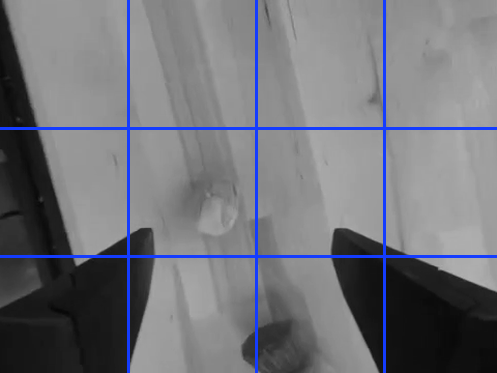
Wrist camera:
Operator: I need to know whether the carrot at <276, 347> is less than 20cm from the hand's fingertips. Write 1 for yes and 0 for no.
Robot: 1
